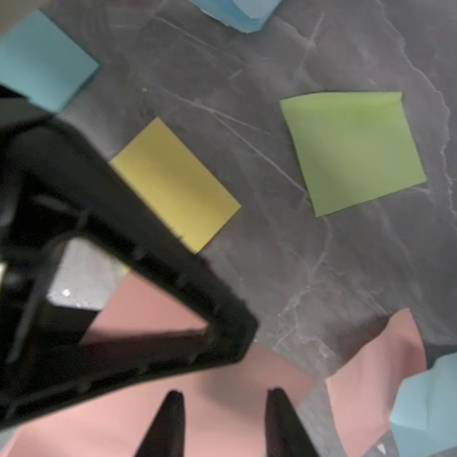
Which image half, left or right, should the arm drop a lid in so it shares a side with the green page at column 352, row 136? right
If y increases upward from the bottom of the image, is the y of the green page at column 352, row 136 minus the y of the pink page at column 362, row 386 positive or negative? positive
